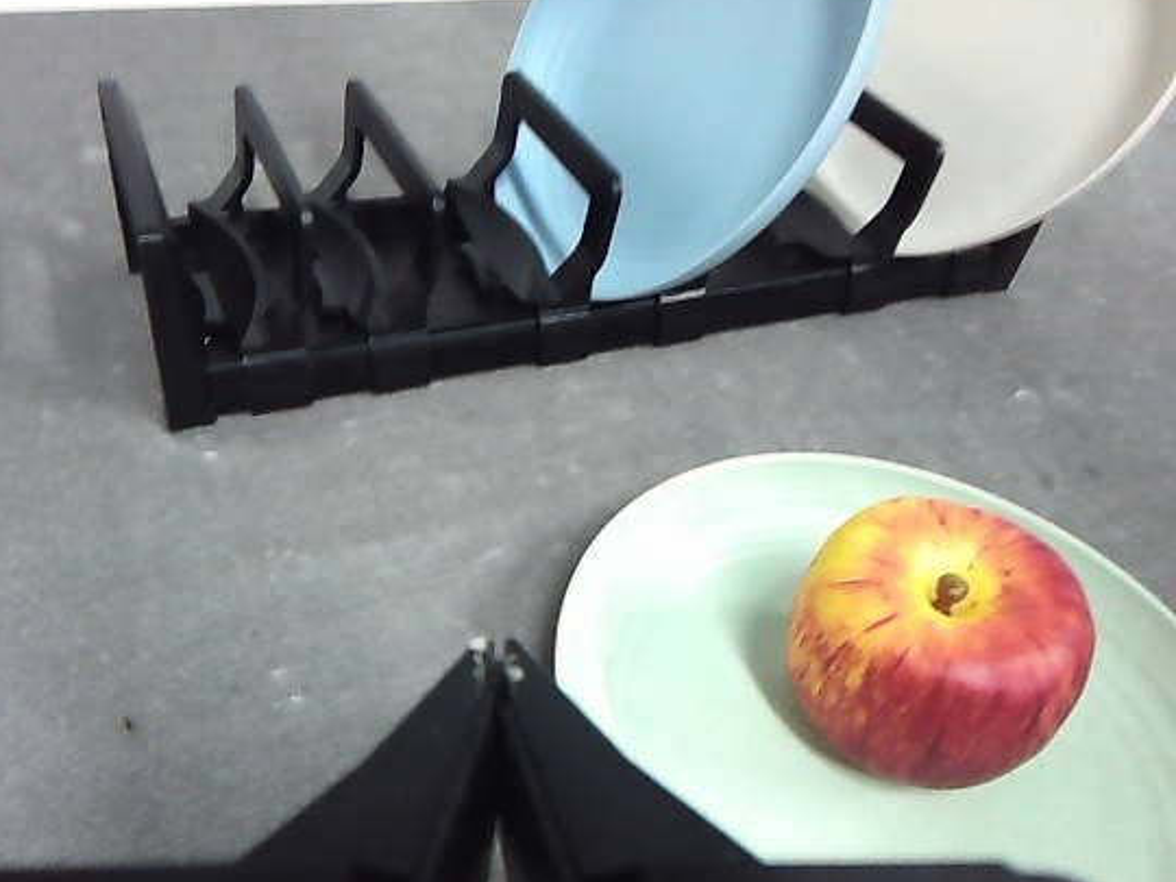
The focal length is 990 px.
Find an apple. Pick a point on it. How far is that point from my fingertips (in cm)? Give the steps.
Where the fingertips would meet: pixel (495, 674), depth ≈ 13.3 cm
Apple: pixel (941, 626), depth ≈ 24.5 cm
Forward = object depth − fingertip depth = 24.5 − 13.3 = 11.2 cm
Right of the fingertips ≈ 11.0 cm
Down from the fingertips ≈ 1.0 cm
Straight-line distance = √(forward² + right² + down²) = √(11.2² + 11.0² + 1.0²) = 15.7 cm
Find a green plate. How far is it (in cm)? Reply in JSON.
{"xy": [676, 608], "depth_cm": 31.4}
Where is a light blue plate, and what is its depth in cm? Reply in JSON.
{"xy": [708, 68], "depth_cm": 40.9}
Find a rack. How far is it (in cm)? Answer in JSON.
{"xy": [249, 308], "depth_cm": 37.4}
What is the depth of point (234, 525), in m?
0.326
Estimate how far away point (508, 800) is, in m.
0.110
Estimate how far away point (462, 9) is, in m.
0.701
